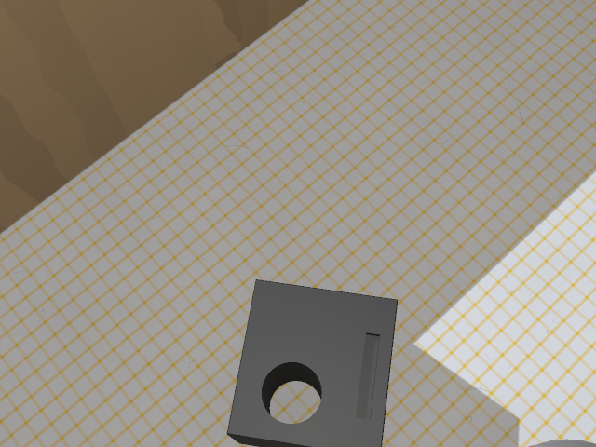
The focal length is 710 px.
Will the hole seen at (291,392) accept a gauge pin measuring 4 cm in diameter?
no
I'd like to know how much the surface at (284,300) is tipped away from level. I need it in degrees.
approximately 0 degrees
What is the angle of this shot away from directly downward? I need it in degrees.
approximately 22 degrees
